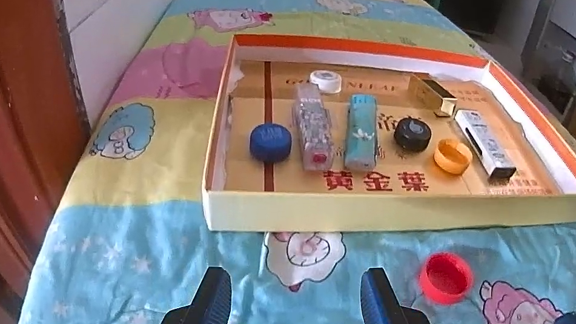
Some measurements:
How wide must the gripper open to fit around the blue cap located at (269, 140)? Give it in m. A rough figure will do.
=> Somewhere near 0.03 m.
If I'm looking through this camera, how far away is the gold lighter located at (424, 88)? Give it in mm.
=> About 338 mm from the camera.
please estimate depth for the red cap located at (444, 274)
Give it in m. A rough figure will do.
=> The depth is 0.20 m.
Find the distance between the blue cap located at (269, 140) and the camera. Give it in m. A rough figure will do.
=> It's about 0.26 m away.
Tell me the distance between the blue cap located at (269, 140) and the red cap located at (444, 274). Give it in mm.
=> That's roughly 145 mm.
